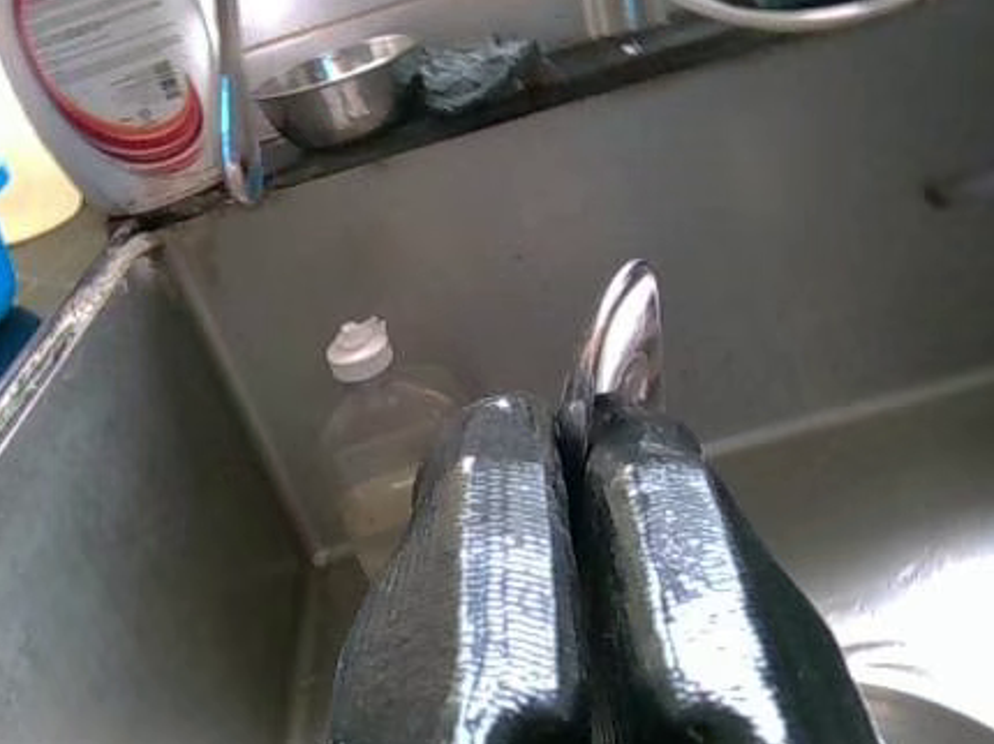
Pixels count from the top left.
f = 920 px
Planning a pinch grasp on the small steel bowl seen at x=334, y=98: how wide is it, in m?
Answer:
Maybe 0.071 metres.
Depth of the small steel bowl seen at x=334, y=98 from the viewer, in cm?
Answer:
42.2 centimetres or so.
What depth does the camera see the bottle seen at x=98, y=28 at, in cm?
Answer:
It's 40.3 centimetres away.
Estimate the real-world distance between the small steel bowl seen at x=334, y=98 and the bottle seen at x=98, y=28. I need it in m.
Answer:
About 0.106 metres apart.
